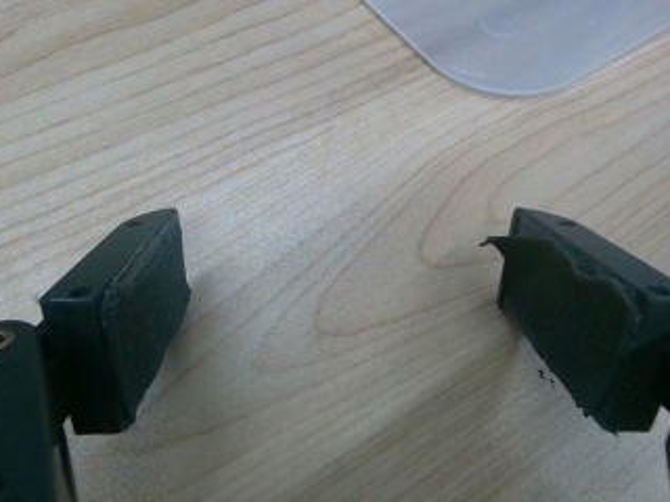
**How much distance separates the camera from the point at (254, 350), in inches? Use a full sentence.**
Along the camera's viewing axis, the point at (254, 350) is 3.9in out.

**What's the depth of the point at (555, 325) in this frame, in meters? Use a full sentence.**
The depth of the point at (555, 325) is 0.079m.

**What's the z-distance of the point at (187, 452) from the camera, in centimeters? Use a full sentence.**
The point at (187, 452) lies at roughly 9.0cm from the camera.

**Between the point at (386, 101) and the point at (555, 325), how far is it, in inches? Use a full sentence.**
The distance of the point at (555, 325) from the point at (386, 101) is about 3.1in.

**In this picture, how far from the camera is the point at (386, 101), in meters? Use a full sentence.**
In this image, the depth of the point at (386, 101) is roughly 0.131m.

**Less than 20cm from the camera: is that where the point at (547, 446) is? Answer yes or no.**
Yes.

